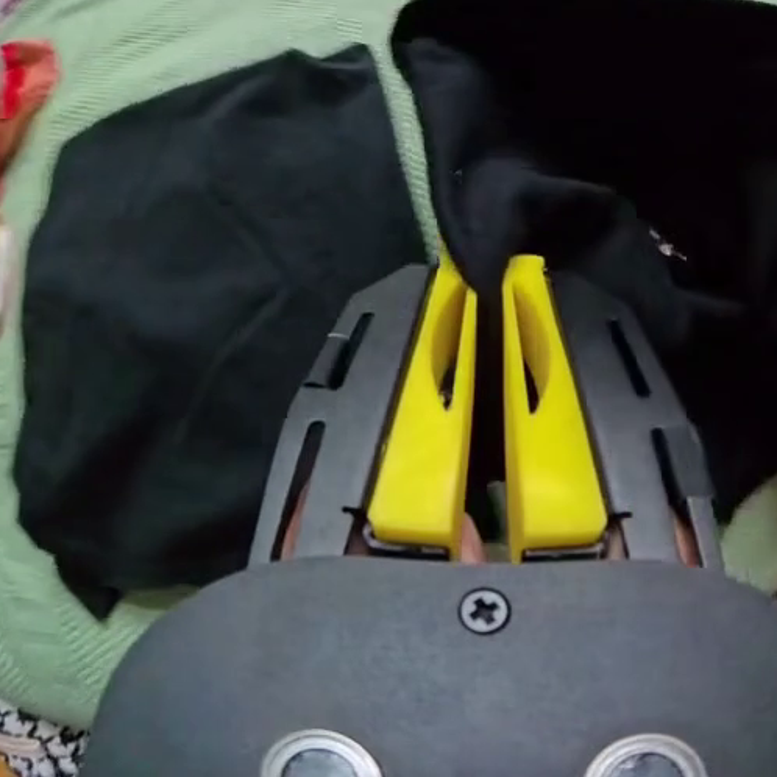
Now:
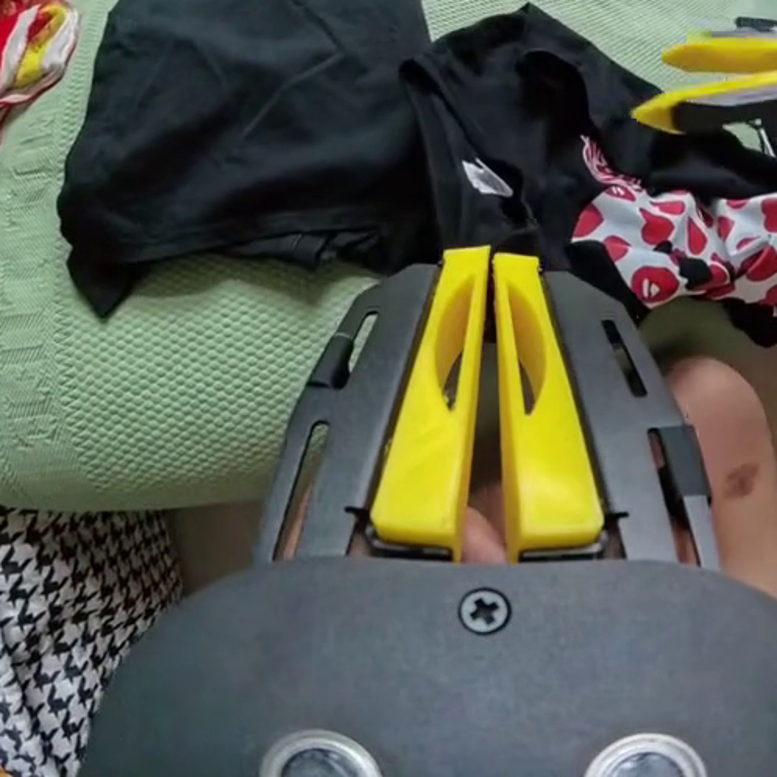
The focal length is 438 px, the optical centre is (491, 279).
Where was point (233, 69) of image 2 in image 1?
[143, 347]
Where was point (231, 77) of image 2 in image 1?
[142, 362]
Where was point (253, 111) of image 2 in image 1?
[180, 409]
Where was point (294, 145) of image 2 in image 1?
[236, 461]
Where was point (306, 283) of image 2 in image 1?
hidden
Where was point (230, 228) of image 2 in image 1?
[190, 564]
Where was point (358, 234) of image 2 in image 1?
hidden
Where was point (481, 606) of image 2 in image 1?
on the gripper
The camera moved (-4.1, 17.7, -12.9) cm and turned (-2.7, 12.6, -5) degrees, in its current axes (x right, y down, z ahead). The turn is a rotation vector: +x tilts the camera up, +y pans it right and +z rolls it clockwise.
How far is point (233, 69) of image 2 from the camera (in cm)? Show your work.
In image 1: (143, 347)
Lens distortion: too large to triangulate
Estimated depth ≈ 28.7 cm
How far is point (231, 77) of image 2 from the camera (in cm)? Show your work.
In image 1: (142, 362)
Lens distortion: too large to triangulate
Estimated depth ≈ 28.6 cm
